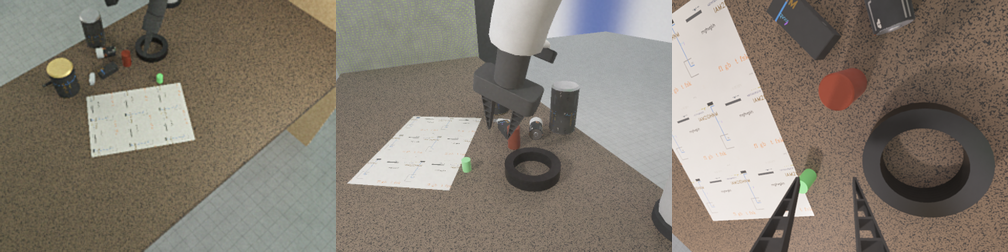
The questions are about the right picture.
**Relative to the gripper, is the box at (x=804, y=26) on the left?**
yes

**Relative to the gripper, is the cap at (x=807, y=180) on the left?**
yes

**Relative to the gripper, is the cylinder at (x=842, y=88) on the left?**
no

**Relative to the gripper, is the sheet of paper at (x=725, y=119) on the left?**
yes

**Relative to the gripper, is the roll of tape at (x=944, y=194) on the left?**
no

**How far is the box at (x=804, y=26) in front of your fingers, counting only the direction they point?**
about 8.3 centimeters

